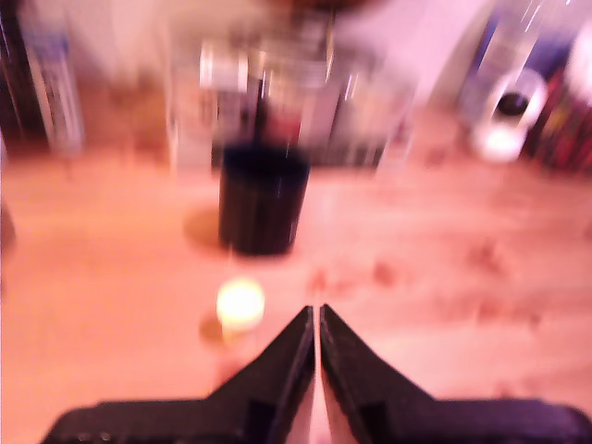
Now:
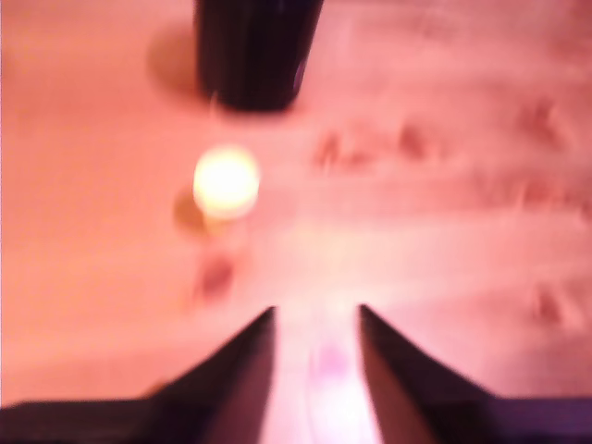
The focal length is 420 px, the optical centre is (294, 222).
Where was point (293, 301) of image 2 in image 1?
hidden
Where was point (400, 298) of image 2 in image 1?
hidden
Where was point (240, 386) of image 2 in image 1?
on the gripper
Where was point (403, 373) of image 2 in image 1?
on the gripper
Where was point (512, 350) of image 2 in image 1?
hidden
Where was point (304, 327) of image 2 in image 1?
hidden
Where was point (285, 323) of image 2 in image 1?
hidden
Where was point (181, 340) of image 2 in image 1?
hidden
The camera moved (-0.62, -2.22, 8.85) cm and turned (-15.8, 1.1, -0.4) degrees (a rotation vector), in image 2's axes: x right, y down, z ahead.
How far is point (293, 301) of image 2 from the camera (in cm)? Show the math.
In image 1: hidden, so can't triangulate
Depth by eye ≈ 25.4 cm
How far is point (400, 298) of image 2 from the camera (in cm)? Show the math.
In image 1: hidden, so can't triangulate
Depth by eye ≈ 26.7 cm
